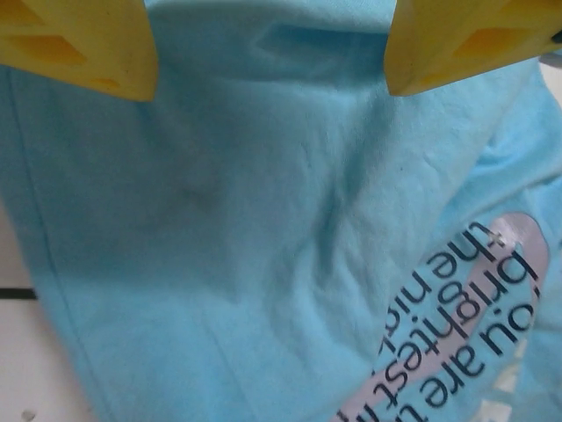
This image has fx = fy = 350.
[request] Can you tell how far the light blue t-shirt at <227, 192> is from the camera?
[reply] about 13.1cm
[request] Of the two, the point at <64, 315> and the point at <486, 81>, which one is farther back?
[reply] the point at <486, 81>
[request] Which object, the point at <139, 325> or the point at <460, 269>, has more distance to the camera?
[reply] the point at <460, 269>
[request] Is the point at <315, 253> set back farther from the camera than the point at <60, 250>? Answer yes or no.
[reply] yes
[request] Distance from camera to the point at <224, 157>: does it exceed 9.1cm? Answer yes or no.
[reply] yes
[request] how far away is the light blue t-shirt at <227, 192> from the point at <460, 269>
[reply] about 11.6cm
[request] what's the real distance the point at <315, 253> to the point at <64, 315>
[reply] about 9.3cm
